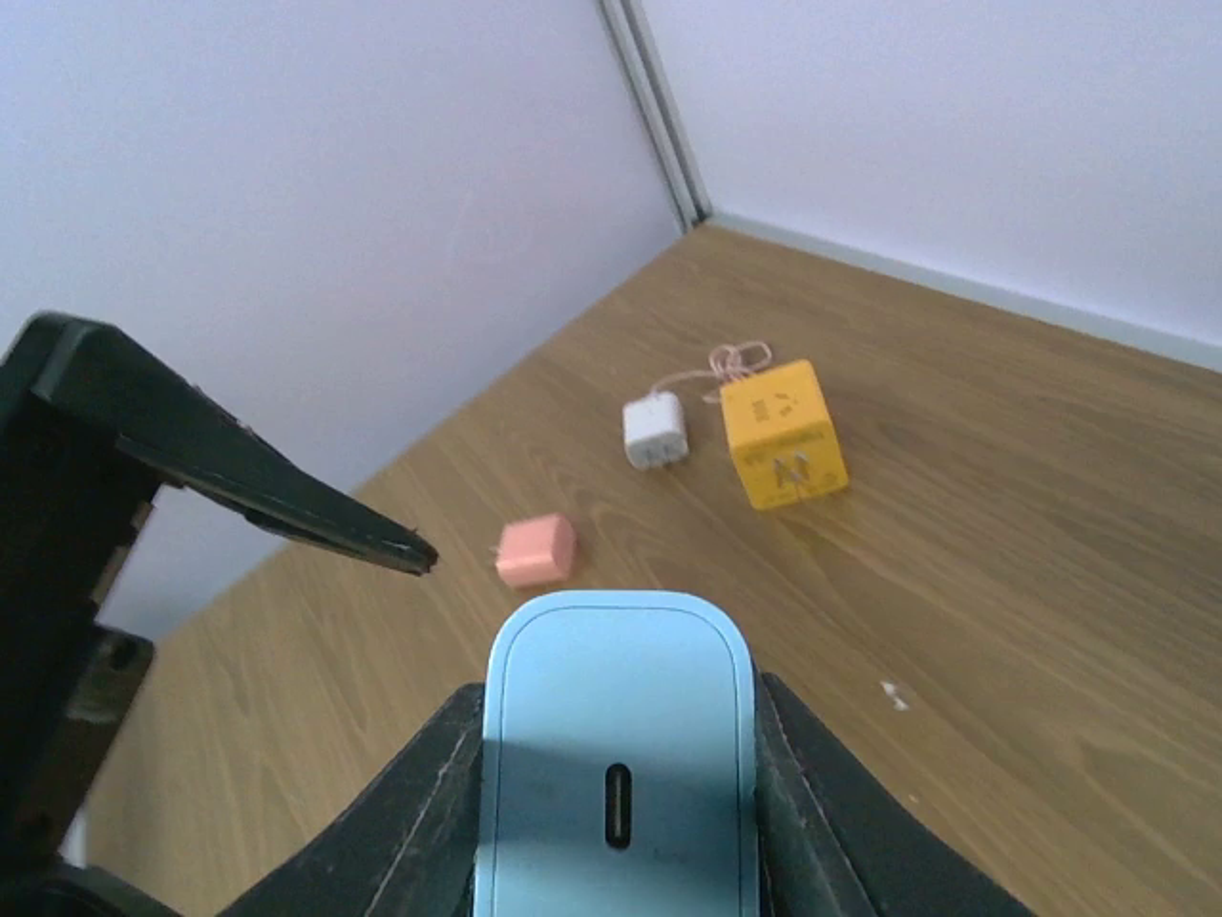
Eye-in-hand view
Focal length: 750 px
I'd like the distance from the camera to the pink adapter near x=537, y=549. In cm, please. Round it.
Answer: about 49 cm
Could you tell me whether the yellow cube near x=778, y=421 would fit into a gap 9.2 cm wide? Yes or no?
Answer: yes
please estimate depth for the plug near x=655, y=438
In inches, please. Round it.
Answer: about 20 in
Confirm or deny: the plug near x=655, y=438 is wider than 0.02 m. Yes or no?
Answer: yes
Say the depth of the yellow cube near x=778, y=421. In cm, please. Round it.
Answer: about 43 cm
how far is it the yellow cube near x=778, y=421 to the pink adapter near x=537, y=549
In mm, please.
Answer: about 173 mm
